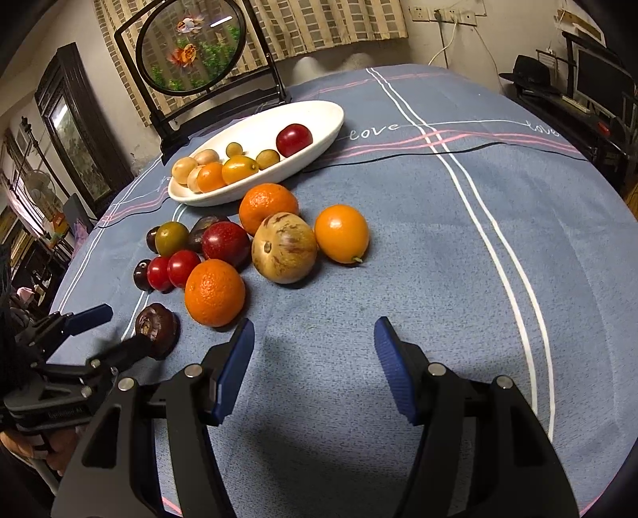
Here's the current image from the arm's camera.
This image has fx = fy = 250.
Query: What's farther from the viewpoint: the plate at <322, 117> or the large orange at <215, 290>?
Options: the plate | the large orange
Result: the plate
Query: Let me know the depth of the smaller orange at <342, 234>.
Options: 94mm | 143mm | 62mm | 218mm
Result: 143mm
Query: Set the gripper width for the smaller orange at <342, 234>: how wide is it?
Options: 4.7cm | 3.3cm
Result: 3.3cm
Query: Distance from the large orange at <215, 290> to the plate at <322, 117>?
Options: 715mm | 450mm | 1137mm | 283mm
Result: 283mm
